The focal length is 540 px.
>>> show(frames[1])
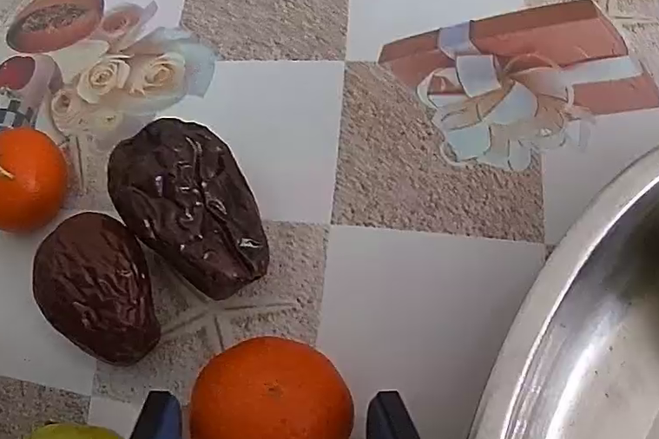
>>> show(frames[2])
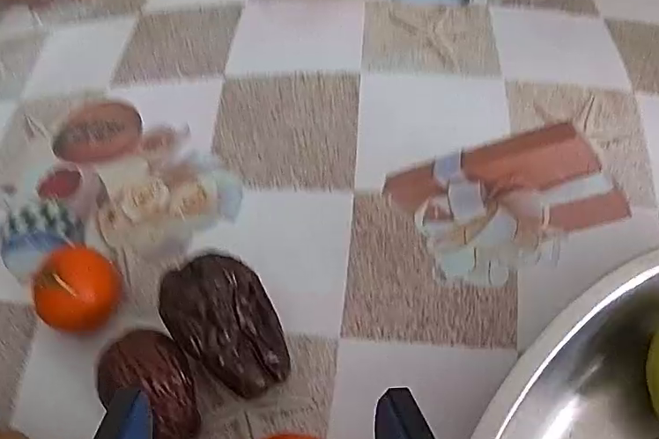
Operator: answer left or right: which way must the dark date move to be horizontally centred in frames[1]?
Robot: right
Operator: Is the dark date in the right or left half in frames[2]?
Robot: left
